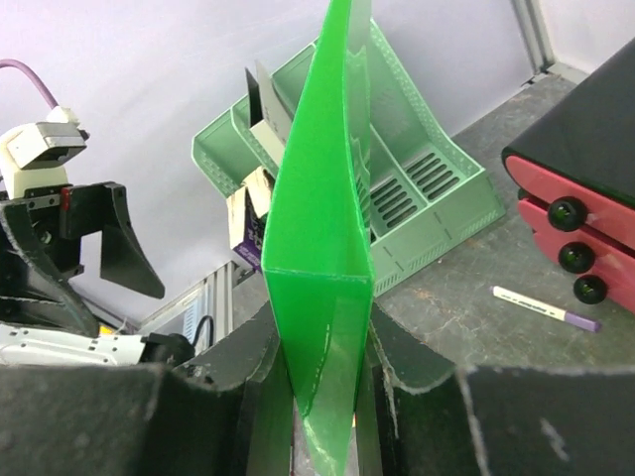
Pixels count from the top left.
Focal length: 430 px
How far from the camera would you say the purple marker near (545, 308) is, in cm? That's 46.8 centimetres.
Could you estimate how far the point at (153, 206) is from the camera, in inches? It's 32.7 inches away.
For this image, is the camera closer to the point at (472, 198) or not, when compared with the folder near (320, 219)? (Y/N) N
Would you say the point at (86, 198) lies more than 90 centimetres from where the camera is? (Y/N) N
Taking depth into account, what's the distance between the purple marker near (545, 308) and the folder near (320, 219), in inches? I'd say 18.4 inches.
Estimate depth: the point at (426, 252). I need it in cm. Close to 59.9 centimetres.
